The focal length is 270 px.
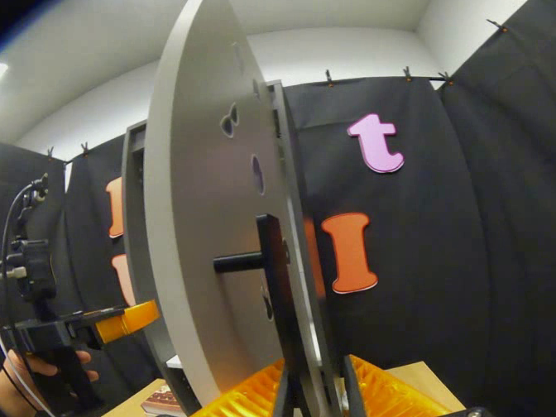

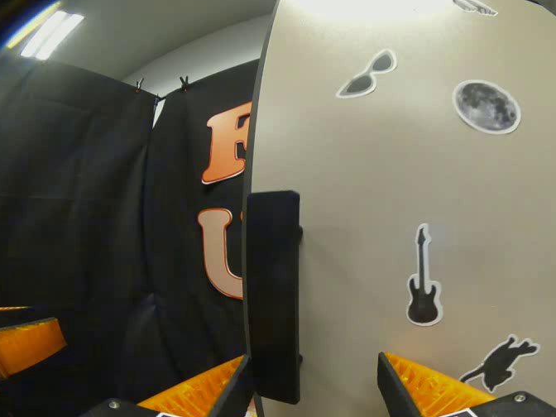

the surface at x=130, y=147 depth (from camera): 965 millimetres.
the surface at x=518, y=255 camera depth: 88 millimetres.
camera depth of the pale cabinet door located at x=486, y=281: 95 millimetres.
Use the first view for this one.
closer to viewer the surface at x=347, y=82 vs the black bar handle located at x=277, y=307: The black bar handle located at x=277, y=307.
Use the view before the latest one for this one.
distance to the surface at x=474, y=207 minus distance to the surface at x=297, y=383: 604 millimetres.
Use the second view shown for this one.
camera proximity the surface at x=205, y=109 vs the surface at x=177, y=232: The surface at x=177, y=232.
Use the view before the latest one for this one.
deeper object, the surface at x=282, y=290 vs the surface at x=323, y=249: The surface at x=323, y=249.
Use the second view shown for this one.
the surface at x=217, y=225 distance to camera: 714 millimetres.
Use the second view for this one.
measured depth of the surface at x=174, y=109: 972 millimetres.
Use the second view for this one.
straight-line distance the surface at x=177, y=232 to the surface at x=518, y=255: 811 millimetres.
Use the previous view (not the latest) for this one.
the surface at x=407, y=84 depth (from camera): 835 millimetres.
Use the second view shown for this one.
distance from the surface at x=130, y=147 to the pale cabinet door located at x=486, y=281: 1182 millimetres.
